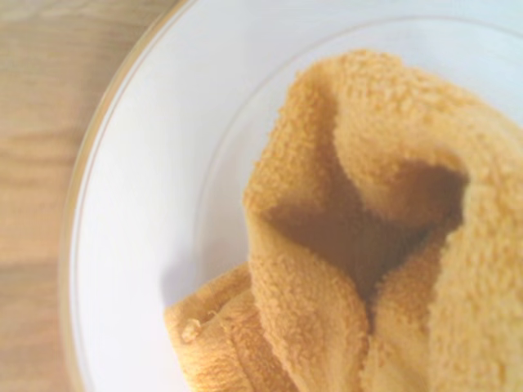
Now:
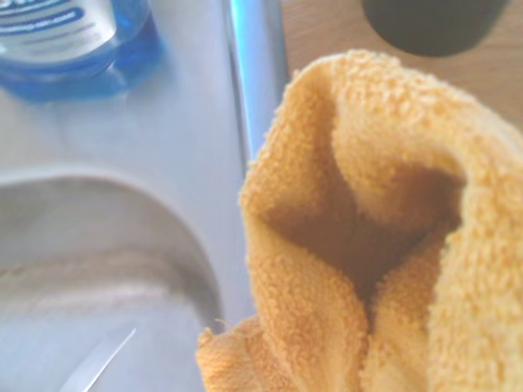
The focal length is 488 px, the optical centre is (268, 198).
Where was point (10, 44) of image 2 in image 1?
out of view
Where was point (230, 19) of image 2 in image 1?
out of view
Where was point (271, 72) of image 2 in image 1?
out of view
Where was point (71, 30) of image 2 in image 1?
out of view
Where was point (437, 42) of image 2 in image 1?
out of view
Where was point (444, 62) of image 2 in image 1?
out of view
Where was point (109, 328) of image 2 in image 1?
out of view
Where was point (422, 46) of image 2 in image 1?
out of view
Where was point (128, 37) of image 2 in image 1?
out of view
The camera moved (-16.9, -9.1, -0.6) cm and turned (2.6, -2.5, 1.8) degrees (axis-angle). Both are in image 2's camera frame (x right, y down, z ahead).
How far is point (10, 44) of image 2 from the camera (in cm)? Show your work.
In image 1: out of view, so can't triangulate
Estimated depth ~ 21.0 cm
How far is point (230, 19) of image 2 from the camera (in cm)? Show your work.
In image 1: out of view, so can't triangulate
Estimated depth ~ 25.9 cm
